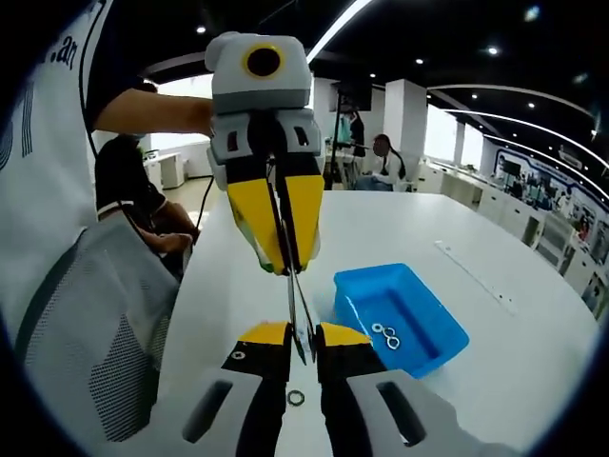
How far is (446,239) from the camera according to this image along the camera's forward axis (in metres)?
0.474

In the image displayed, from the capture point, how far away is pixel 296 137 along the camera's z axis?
0.408ft

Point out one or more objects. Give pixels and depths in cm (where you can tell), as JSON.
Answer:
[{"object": "container", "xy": [447, 333], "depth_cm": 18.0}, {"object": "washer", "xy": [296, 396], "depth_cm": 15.4}, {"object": "mesh chair", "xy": [106, 333]}]

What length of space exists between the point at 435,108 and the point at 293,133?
5694 mm

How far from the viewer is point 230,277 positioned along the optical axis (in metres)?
0.315

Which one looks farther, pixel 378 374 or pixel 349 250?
pixel 349 250

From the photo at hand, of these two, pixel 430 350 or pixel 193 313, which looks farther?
pixel 193 313

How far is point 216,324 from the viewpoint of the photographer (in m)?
0.228

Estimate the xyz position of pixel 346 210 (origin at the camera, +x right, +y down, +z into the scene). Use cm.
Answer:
(12.5, -6.8, 61.2)

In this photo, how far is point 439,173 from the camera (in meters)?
2.514

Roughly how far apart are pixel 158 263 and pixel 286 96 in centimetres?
29.7

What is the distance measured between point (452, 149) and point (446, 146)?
27.2 centimetres

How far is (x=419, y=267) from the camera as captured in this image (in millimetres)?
362

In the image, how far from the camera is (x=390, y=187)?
210.4 cm

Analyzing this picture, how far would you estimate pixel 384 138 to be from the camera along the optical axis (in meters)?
1.894

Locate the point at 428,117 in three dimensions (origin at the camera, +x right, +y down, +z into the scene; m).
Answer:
(3.011, -2.837, 3.675)

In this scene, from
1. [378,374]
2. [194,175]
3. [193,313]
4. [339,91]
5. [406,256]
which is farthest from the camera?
[194,175]

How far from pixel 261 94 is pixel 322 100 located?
4.481 m
